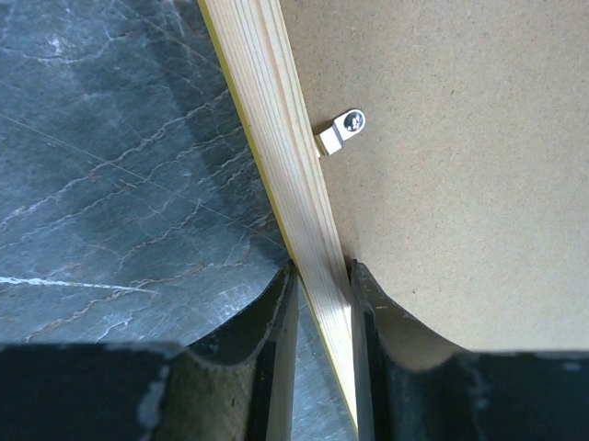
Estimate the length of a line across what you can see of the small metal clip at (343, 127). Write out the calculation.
True span ≈ 1.8 cm
Opposite edges: (318, 151), (361, 112)
Span in the image = √((361 - 318)² + (151 - 112)²) = 58 px
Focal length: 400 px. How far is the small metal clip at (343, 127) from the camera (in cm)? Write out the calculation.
Depth = focal length × true span / span in the image = 400 × 1.8 / 58 = 12.4 cm
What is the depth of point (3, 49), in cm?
8.8
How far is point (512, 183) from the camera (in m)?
0.171
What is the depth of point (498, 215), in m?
0.180
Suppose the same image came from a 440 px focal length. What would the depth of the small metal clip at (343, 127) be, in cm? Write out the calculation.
Depth = focal length × true span / span in the image = 440 × 1.8 / 58 = 13.7 cm
